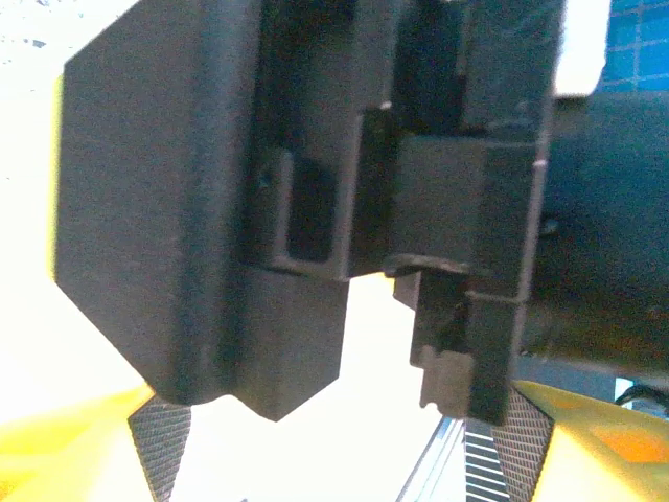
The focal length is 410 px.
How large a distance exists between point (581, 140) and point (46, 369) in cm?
15.6

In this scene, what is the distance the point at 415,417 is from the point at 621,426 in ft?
1.326

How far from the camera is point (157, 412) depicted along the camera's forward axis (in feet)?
0.265

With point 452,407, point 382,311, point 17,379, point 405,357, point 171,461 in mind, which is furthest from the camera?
point 405,357

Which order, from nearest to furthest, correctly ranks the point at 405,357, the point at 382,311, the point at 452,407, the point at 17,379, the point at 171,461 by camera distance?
the point at 452,407
the point at 171,461
the point at 17,379
the point at 382,311
the point at 405,357

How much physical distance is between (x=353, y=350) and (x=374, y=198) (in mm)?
269

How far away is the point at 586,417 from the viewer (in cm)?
7.1

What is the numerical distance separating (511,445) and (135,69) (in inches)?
3.86

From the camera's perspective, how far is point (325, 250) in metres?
0.057

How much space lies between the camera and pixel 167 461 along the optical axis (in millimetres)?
85

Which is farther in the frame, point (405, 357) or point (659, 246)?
point (405, 357)

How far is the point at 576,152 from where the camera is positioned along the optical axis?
65mm

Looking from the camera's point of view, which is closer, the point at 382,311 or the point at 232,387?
the point at 232,387

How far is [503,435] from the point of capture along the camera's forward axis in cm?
8.9

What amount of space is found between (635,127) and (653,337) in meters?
0.033

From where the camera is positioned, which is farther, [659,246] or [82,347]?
[82,347]

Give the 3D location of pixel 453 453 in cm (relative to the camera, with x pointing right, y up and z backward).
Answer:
(17.3, -29.6, -58.9)

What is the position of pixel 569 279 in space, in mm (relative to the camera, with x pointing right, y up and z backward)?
(38, -5, -65)

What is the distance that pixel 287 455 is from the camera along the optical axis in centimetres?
24.1

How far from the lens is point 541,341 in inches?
2.85

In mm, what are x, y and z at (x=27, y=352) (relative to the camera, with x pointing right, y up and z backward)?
(-94, -31, -123)

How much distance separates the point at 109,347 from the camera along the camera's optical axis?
0.478ft

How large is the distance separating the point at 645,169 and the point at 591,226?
1.1 centimetres
